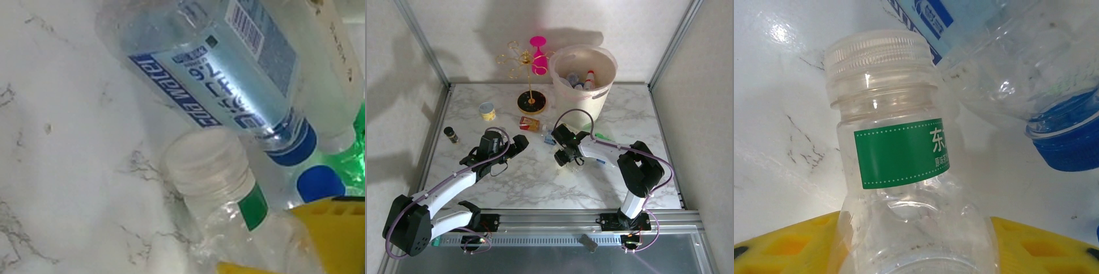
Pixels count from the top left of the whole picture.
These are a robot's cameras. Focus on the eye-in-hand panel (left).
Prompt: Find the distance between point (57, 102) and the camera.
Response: 226 millimetres

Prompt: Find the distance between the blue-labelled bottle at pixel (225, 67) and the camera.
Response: 235 millimetres

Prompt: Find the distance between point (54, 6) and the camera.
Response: 224 millimetres

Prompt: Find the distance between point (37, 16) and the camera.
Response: 217 millimetres

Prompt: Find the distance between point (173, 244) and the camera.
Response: 294 millimetres

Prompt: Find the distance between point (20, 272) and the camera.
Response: 213 millimetres

